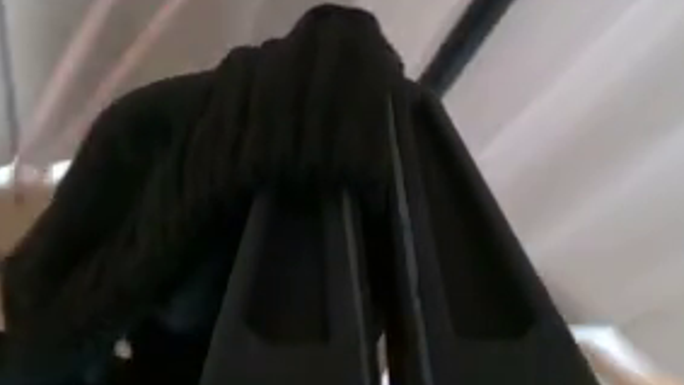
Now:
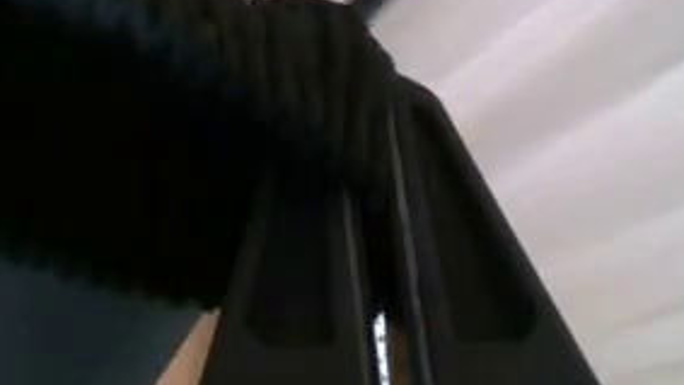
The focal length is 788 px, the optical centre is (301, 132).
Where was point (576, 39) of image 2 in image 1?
[657, 54]
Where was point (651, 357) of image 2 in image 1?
out of view
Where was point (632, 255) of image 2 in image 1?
out of view
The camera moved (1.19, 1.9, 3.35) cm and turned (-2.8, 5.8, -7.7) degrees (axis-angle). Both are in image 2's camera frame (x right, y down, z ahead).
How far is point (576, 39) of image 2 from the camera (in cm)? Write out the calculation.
Same point in image 1: (657, 54)
Lens distortion: small
With the camera's turn undone = (657, 54) rotated by (2.8, -5.8, 7.7) degrees = (576, 60)
Parallax in y = 60 - 39 = 21 px
Pixels from centre = 60 - 132 = -72 px
Depth = (focal length · move down - pixels from centre · move ahead) / parallax = (788 · 1.9 - (-72) · 3.35) / 21 = (1497.2 - (-241.2)) / 21 = 1738.4 / 21 = 82.8 cm
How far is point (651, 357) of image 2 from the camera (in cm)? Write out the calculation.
Same point in image 1: out of view, so can't triangulate
Depth ≈ 131.6 cm
